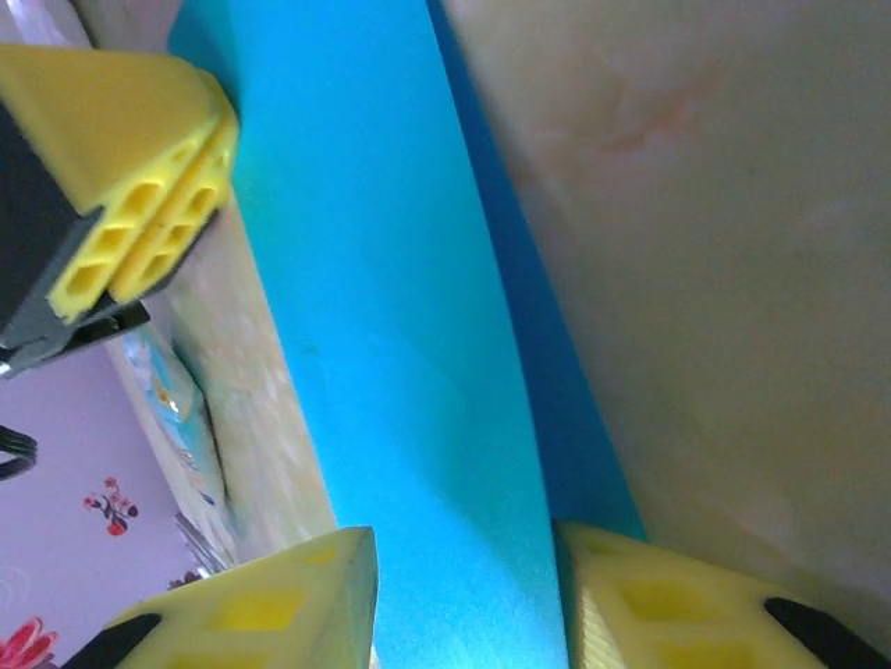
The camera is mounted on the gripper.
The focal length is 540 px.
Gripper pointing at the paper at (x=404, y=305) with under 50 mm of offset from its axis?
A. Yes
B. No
A.
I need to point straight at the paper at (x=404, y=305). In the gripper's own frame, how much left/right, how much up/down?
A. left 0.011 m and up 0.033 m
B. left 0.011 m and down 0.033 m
A.
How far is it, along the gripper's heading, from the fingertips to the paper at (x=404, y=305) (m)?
0.030 m.
